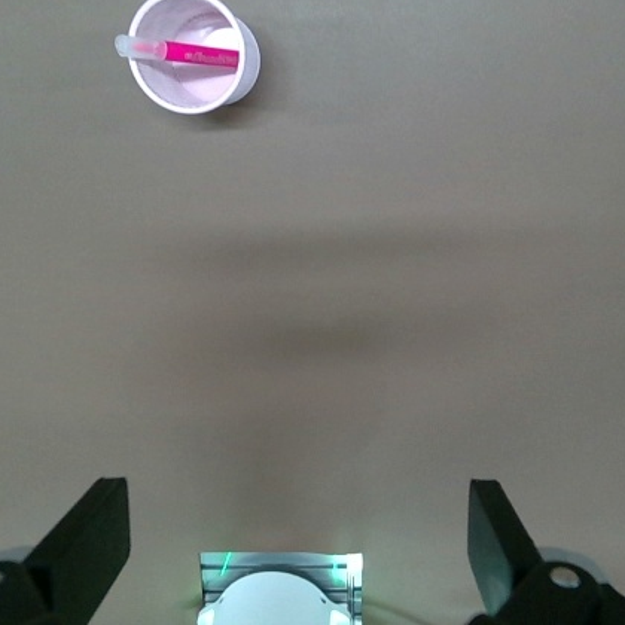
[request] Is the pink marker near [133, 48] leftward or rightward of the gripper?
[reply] Measured against the claw, the pink marker near [133, 48] lies left.
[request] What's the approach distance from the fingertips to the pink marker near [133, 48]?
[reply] The fingertips would come level with the pink marker near [133, 48] after a forward move of 27.8 centimetres.
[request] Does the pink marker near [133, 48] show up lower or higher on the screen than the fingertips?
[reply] In the photo, the pink marker near [133, 48] appears higher than the fingertips.
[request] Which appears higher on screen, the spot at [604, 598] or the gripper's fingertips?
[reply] In the camera image, the gripper's fingertips appear higher than the spot at [604, 598].
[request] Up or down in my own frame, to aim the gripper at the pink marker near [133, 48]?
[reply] In the tool frame, pointing straight at the pink marker near [133, 48] requires the gripper to move up.
